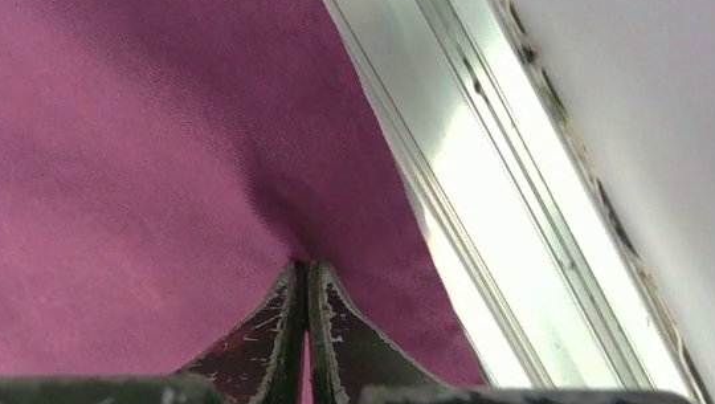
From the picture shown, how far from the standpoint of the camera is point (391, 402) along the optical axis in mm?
34

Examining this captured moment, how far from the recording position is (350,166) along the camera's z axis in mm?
153

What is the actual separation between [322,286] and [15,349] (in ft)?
0.381

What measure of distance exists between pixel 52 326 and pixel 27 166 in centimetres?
5.3

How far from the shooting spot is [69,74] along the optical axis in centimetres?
14.2

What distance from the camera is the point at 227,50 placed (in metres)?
0.141

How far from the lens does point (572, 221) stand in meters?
0.163

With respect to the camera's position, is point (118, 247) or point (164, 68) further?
point (118, 247)

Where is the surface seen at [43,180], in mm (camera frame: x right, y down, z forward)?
(-88, -6, 154)

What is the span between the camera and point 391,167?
155 mm

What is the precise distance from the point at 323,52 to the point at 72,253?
3.70 inches

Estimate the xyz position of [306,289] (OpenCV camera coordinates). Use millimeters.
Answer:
(-12, 20, 134)

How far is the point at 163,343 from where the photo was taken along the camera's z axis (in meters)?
0.173

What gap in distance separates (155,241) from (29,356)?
0.065 m

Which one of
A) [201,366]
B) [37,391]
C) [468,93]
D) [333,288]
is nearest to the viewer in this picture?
[37,391]

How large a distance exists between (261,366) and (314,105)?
0.260 ft

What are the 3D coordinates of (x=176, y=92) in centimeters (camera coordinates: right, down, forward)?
(-4.6, -2.8, 14.2)

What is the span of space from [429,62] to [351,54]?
0.020 m

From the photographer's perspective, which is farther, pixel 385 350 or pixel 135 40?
pixel 135 40

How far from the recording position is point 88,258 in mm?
163

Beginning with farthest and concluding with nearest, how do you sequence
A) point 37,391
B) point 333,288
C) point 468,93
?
point 468,93, point 333,288, point 37,391

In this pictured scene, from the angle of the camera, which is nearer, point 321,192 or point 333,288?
point 333,288

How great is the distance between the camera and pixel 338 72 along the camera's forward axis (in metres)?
0.146
